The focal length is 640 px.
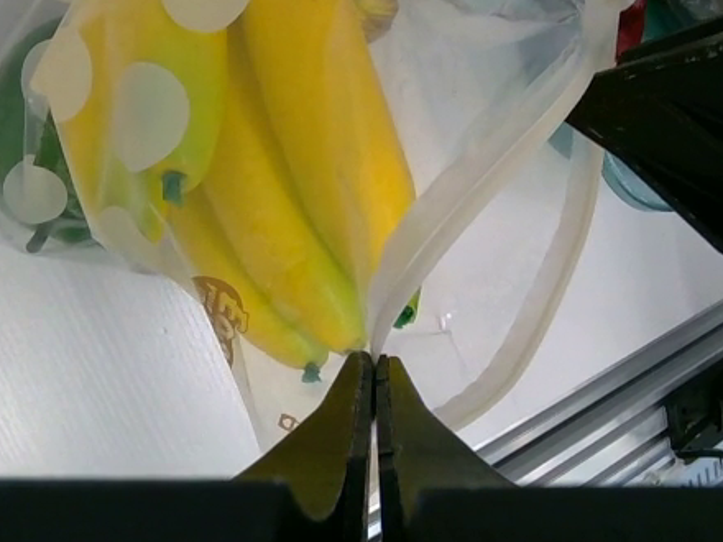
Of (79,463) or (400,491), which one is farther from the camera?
(79,463)

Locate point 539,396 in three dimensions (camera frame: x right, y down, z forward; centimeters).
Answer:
(13.1, 9.2, 46.2)

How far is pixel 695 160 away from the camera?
0.182 m

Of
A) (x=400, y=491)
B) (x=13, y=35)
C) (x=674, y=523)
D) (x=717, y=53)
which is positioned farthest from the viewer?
(x=13, y=35)

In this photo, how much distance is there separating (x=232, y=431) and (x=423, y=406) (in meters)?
0.278

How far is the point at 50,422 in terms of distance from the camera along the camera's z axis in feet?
1.054

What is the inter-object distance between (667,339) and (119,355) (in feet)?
1.371

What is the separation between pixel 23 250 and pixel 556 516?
0.322m

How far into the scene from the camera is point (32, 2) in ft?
0.961

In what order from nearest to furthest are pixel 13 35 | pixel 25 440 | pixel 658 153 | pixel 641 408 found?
pixel 658 153 < pixel 13 35 < pixel 25 440 < pixel 641 408

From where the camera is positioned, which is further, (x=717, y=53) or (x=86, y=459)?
(x=86, y=459)

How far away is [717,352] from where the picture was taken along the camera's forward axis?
53.9 cm

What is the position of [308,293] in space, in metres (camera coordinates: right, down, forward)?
(-0.016, 0.007, 0.190)

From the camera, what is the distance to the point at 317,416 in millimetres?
102

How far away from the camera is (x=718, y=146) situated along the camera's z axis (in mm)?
176

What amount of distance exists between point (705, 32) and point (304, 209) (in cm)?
14.5

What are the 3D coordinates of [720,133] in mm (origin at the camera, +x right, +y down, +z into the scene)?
(101, -39, 175)

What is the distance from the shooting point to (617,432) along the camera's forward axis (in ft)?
1.644

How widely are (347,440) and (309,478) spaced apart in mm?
15

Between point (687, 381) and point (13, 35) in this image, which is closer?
point (13, 35)

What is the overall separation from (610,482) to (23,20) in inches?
19.64

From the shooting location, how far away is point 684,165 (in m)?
0.186

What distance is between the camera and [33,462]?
320mm
